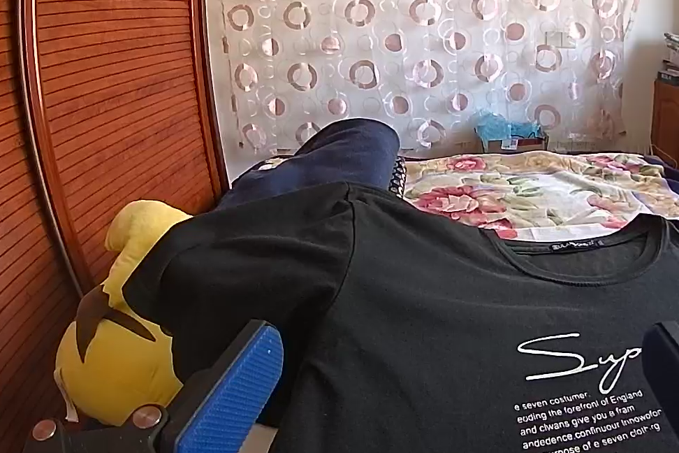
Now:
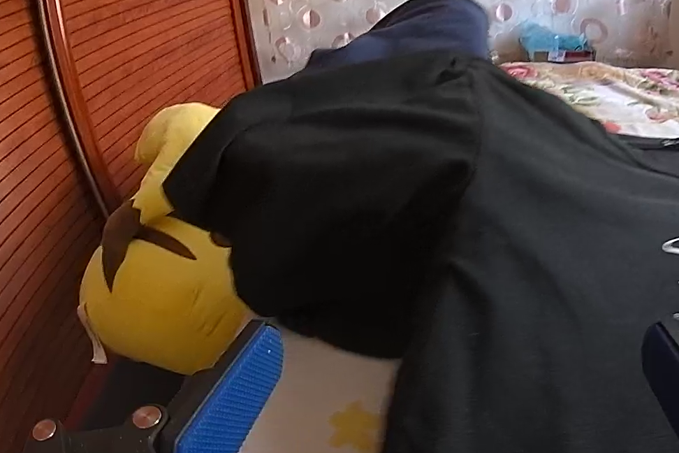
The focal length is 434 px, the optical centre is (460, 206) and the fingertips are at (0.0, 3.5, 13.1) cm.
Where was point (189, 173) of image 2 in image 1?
[141, 281]
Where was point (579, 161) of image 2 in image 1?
[448, 277]
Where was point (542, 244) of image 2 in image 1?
[394, 351]
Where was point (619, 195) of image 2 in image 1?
[482, 305]
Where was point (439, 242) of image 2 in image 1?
[307, 346]
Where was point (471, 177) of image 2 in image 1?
[334, 300]
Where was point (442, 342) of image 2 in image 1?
[301, 418]
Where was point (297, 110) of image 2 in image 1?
[220, 237]
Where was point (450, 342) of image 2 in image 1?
[306, 419]
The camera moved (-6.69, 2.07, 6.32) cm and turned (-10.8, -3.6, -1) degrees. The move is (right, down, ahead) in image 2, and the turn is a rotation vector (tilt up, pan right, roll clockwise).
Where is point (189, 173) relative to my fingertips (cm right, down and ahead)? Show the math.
Match in image 1: (141, 281)
Lens distortion: too large to triangulate
Depth by eye ≈ 21.4 cm
Right of the camera ≈ -15.6 cm
Down from the camera ≈ -1.9 cm
From the fingertips = (right, down, depth) - fingertips = (-15.6, -1.9, 21.4) - (0.0, 3.5, 13.1) = (-15.6, -5.4, 8.3) cm
If I closed now, would that point be between the fingertips? no
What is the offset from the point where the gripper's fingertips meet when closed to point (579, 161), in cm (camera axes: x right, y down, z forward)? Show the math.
Match in image 1: (448, 277)
Lens distortion: small
With the camera's turn undone = (448, 277) rotated by (10.8, 3.6, 1) degrees = (475, 195)
Parallax in x = 475 - 579 = -104 px
Pixels from centre = 475 - 460 = 15 px
Depth = (focal length · move right - pixels from centre · move ahead) / parallax = (434 · (-6.69) - 15 · 6.32) / (-104) = (-2903.46 - 94.8) / (-104) = -2998.26 / (-104) = 28.8 cm
Right of the camera ≈ 8.2 cm
Down from the camera ≈ -3.1 cm
From the fingertips = (right, down, depth) - fingertips = (8.2, -3.1, 28.8) - (0.0, 3.5, 13.1) = (8.2, -6.6, 15.7) cm
If I closed now, would that point be between the fingertips? no
